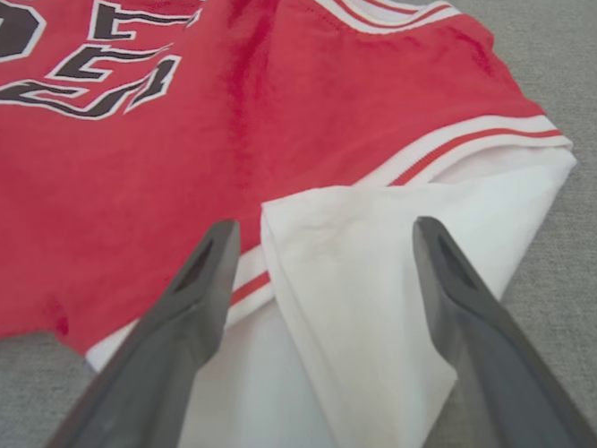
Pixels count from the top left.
(1) How far away from the viewer does the surface at column 318, row 104 sit?
a. 73.7 centimetres
b. 34.6 centimetres
c. 157.0 centimetres
d. 16.3 centimetres
Solution: d
(2) How far back from the lens is the surface at column 311, row 171?
a. 9.6 centimetres
b. 14.6 centimetres
Solution: b
(3) depth of the surface at column 132, row 54
a. 70.9 centimetres
b. 30.3 centimetres
c. 19.8 centimetres
d. 46.4 centimetres
Solution: c
